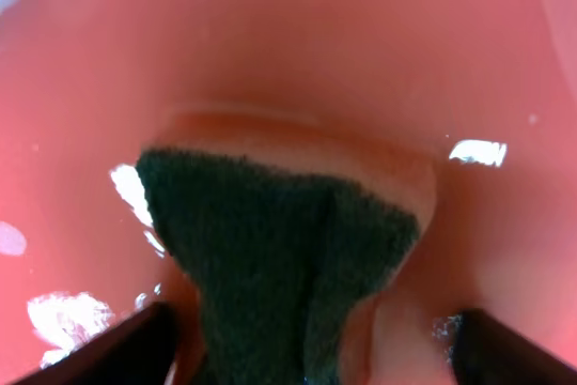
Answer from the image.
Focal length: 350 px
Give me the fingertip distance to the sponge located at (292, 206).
0.04 m

